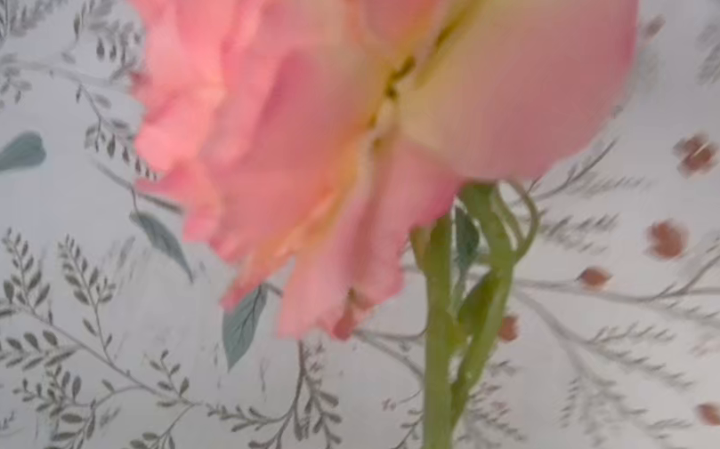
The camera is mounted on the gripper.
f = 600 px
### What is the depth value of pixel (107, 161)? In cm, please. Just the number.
27.8

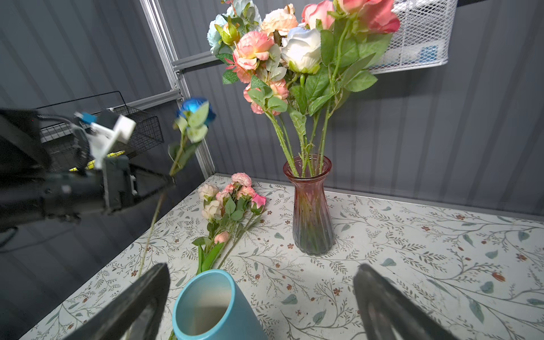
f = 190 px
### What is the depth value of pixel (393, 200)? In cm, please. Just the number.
56.7

